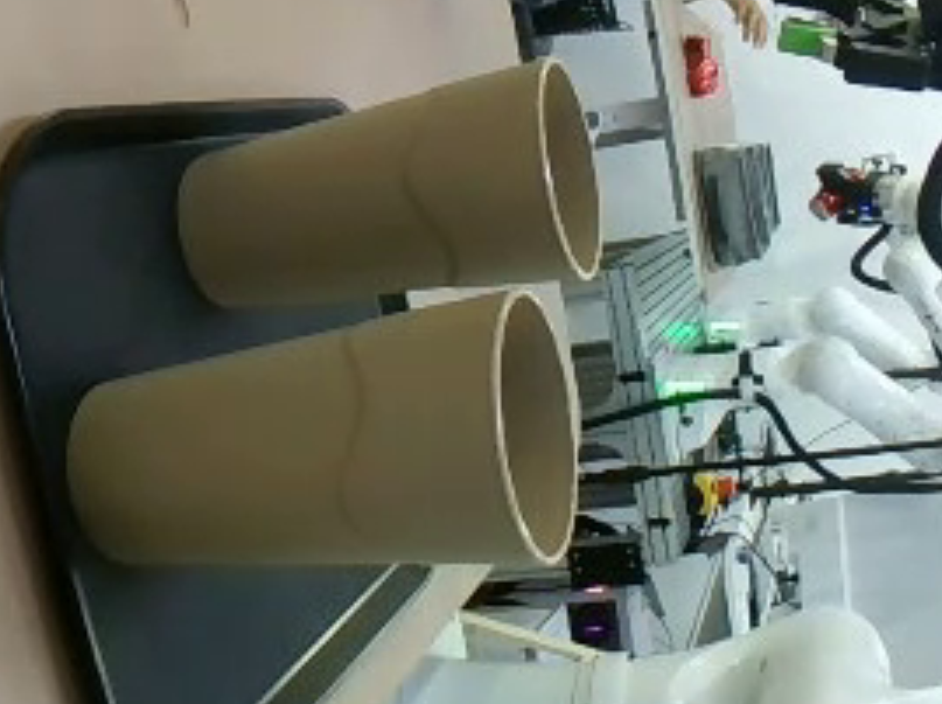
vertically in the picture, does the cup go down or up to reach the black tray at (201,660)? down
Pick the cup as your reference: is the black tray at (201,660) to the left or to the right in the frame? left
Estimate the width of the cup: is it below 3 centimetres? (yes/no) no
